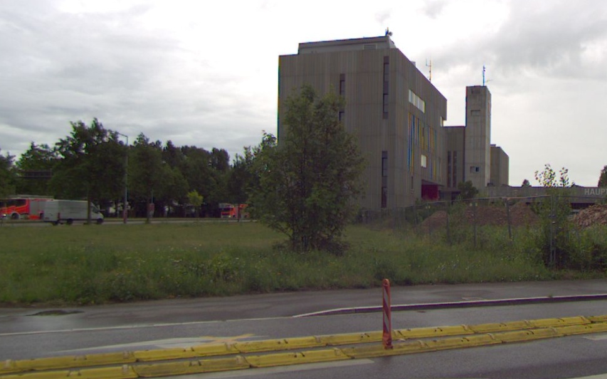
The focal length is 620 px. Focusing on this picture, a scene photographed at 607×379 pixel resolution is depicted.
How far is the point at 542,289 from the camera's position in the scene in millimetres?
11265

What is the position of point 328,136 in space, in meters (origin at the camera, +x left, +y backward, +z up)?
(-0.83, -19.14, 1.55)

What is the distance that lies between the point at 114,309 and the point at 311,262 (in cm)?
635

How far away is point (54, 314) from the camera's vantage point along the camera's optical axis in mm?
10843

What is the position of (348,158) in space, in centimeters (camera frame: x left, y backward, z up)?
(-143, -1910, 93)

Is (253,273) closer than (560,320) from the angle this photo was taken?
No

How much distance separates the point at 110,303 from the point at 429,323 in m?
5.21

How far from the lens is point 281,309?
971cm

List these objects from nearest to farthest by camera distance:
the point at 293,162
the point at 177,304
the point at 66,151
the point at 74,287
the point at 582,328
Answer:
the point at 582,328 → the point at 177,304 → the point at 74,287 → the point at 293,162 → the point at 66,151

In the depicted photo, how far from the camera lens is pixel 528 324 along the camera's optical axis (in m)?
8.00

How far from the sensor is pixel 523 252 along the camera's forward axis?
14766 mm

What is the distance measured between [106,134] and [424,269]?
58.1 m

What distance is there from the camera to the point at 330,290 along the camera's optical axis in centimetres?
1143

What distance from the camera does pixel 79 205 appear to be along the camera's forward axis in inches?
2724

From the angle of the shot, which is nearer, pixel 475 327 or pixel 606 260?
pixel 475 327

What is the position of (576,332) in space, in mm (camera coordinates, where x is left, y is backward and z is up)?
(-3524, -7552, -1774)

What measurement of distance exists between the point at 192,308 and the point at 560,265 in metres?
9.59

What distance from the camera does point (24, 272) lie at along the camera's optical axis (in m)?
12.7

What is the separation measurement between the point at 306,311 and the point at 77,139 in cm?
6045

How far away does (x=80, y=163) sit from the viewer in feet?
209

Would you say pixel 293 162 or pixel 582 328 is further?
pixel 293 162

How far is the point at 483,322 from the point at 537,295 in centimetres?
359

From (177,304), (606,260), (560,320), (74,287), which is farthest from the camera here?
(606,260)
